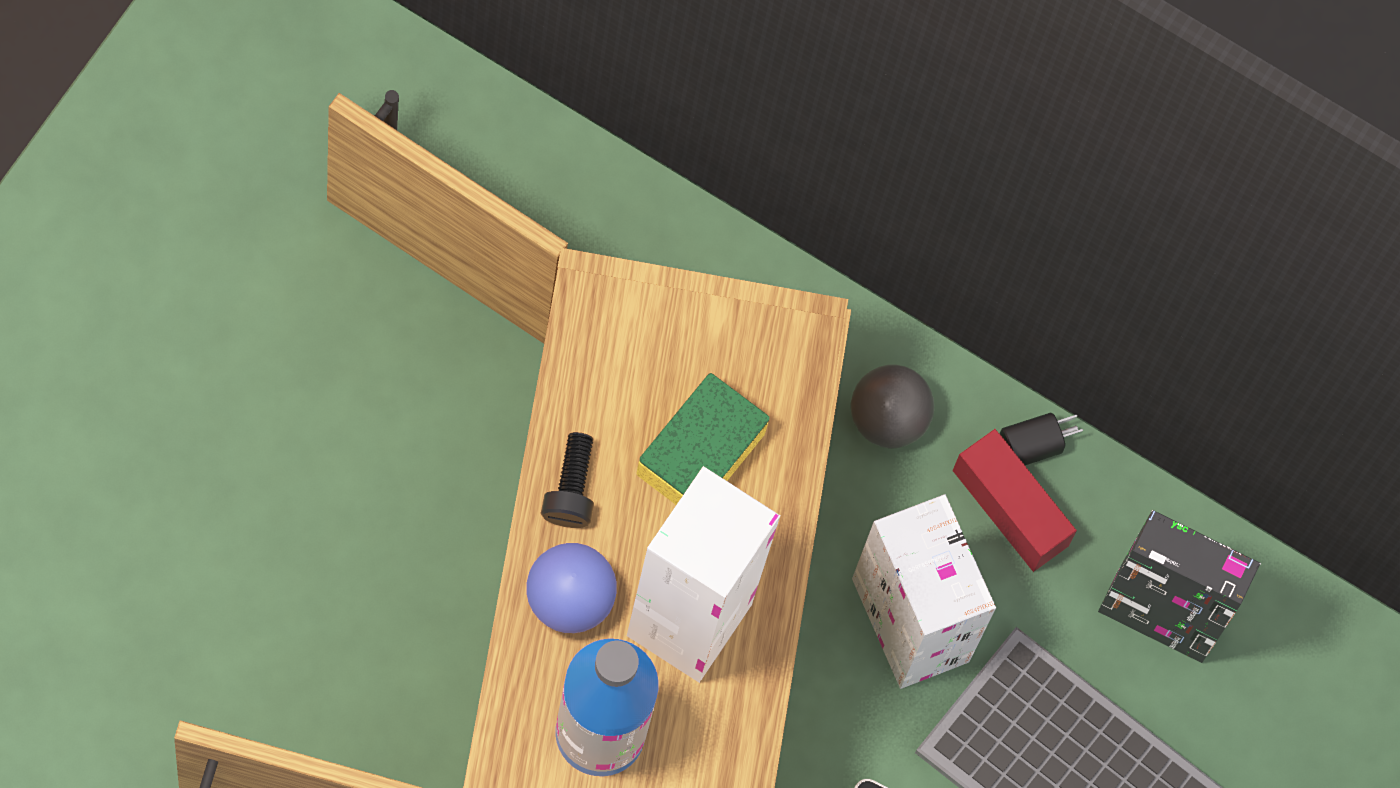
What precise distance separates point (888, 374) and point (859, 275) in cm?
78.2

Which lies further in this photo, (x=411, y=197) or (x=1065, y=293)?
(x=1065, y=293)

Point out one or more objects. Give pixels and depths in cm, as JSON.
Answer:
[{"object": "sponge", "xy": [702, 439], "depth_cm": 363.6}, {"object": "bottle", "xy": [606, 707], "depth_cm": 344.2}]

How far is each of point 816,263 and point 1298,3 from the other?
126.8 cm

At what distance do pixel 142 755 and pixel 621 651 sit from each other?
53.3cm

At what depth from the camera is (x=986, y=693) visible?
3830mm

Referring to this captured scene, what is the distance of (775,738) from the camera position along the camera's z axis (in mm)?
3608

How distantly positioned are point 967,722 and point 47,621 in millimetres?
723

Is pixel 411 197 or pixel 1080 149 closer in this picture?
pixel 411 197

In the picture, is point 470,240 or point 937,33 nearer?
point 470,240

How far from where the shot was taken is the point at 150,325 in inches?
153.14

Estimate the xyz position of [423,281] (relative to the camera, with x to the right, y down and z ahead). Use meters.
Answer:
(-0.222, -0.090, 3.920)

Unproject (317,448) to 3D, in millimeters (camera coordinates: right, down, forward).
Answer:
(-303, 43, 3868)

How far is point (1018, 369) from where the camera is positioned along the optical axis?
181.55 inches

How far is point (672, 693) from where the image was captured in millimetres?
3613

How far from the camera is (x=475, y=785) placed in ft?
11.741

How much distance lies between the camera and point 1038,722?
3826mm

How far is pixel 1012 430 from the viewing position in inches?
153.04
